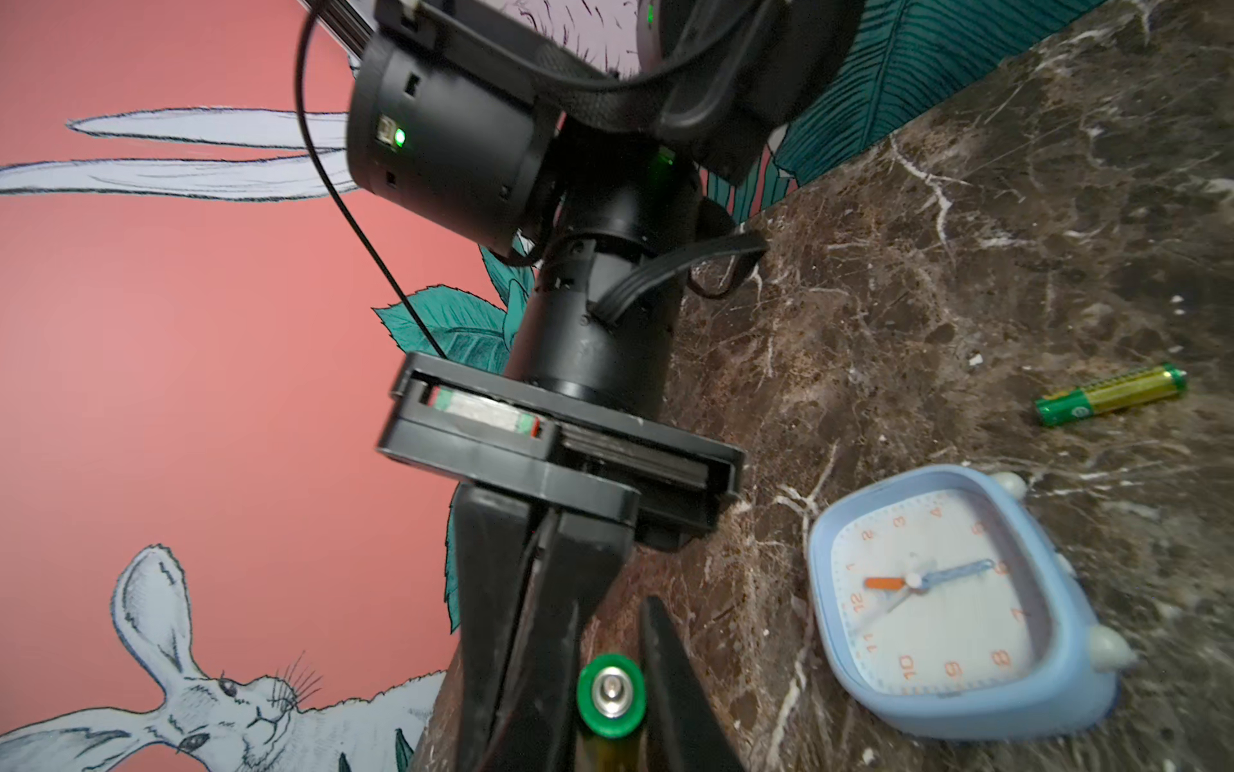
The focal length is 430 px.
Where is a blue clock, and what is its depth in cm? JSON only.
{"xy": [948, 601], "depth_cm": 17.6}
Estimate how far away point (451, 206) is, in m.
0.144
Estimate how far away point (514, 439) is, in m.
0.113
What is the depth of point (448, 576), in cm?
51.2
